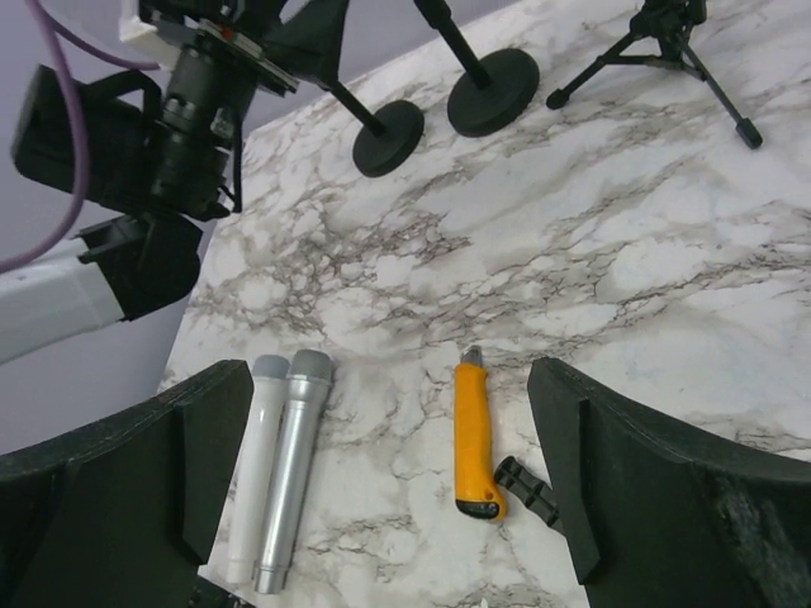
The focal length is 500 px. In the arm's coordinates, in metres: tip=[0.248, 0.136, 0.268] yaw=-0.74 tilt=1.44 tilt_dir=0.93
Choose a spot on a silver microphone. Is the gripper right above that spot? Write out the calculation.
Silver microphone: pixel (308, 376)
Spot straight below the gripper: (633, 492)
Offset right in the image ~ -0.277 m
Offset up in the image ~ 0.140 m
Image right, in the arm's axes = (cos(yaw), sin(yaw)) = (cos(-0.74), sin(-0.74)) = (0.738, -0.674)
Image up, in the arm's axes = (-sin(yaw), cos(yaw)) = (0.674, 0.738)
Move = offset right * image right + offset up * image up = -0.277 * (0.738, -0.674) + 0.140 * (0.674, 0.738) = (-0.110, 0.290) m
Target = tip + move = (0.248, 0.136) + (-0.110, 0.290) = (0.138, 0.426) m
Length of the move = sqrt((-0.110)**2 + 0.290**2) = 0.310 m
Lined up (within 0.02 m)? 0.310 >= 0.02, so no
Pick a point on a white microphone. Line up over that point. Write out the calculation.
White microphone: pixel (257, 450)
Spot straight below the gripper: (633, 492)
Offset right in the image ~ -0.360 m
Offset up in the image ~ 0.081 m
Image right, in the arm's axes = (cos(yaw), sin(yaw)) = (cos(-0.74), sin(-0.74)) = (0.738, -0.674)
Image up, in the arm's axes = (-sin(yaw), cos(yaw)) = (0.674, 0.738)
Move = offset right * image right + offset up * image up = -0.360 * (0.738, -0.674) + 0.081 * (0.674, 0.738) = (-0.211, 0.302) m
Target = tip + move = (0.248, 0.136) + (-0.211, 0.302) = (0.037, 0.438) m
Length of the move = sqrt((-0.211)**2 + 0.302**2) = 0.368 m
Lined up before moving (within 0.02 m)? 0.368 >= 0.02, so no
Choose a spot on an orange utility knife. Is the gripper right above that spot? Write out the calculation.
Orange utility knife: pixel (479, 499)
Spot straight below the gripper: (633, 492)
Offset right in the image ~ -0.102 m
Offset up in the image ~ 0.004 m
Image right, in the arm's axes = (cos(yaw), sin(yaw)) = (cos(-0.74), sin(-0.74)) = (0.738, -0.674)
Image up, in the arm's axes = (-sin(yaw), cos(yaw)) = (0.674, 0.738)
Move = offset right * image right + offset up * image up = -0.102 * (0.738, -0.674) + 0.004 * (0.674, 0.738) = (-0.073, 0.072) m
Target = tip + move = (0.248, 0.136) + (-0.073, 0.072) = (0.175, 0.208) m
Length of the move = sqrt((-0.073)**2 + 0.072**2) = 0.103 m
Lined up (within 0.02 m)? 0.103 >= 0.02, so no
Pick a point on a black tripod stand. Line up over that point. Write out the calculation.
Black tripod stand: pixel (668, 22)
Spot straight below the gripper: (633, 492)
Offset right in the image ~ 0.122 m
Offset up in the image ~ 0.314 m
Image right, in the arm's axes = (cos(yaw), sin(yaw)) = (cos(-0.74), sin(-0.74)) = (0.738, -0.674)
Image up, in the arm's axes = (-sin(yaw), cos(yaw)) = (0.674, 0.738)
Move = offset right * image right + offset up * image up = 0.122 * (0.738, -0.674) + 0.314 * (0.674, 0.738) = (0.302, 0.150) m
Target = tip + move = (0.248, 0.136) + (0.302, 0.150) = (0.550, 0.286) m
Length of the move = sqrt(0.302**2 + 0.150**2) = 0.337 m
Lined up before moving (within 0.02 m)? 0.337 >= 0.02, so no
